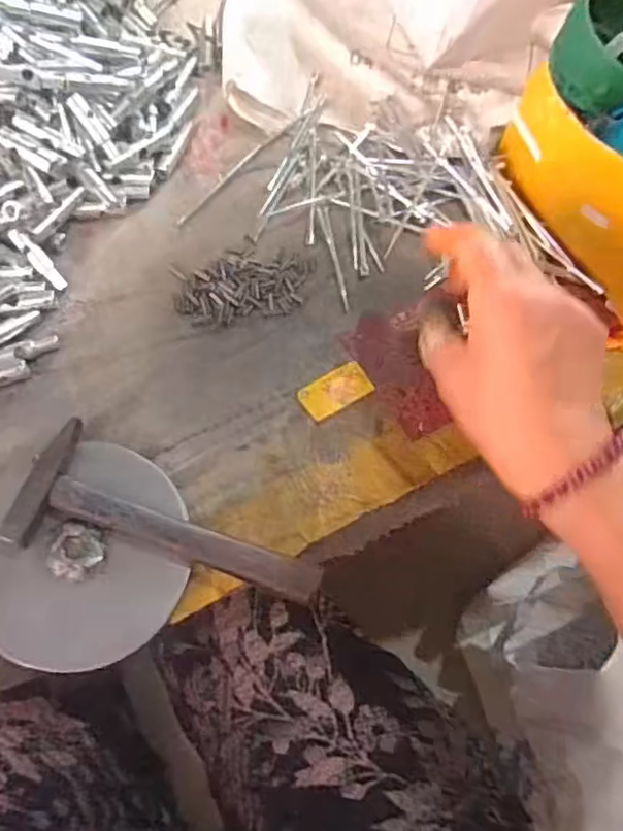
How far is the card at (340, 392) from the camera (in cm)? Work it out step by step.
Edges: (303, 411), (364, 373)
Physical size ≈ 4.6 cm
Apparent size = √((364 − 303)² + (411 − 373)²) = 72 px
Focal length ≈ 670 px
Distance = focal length × physical size ÷ apparent size = 670 × 4.6 ÷ 72 = 42.8 cm
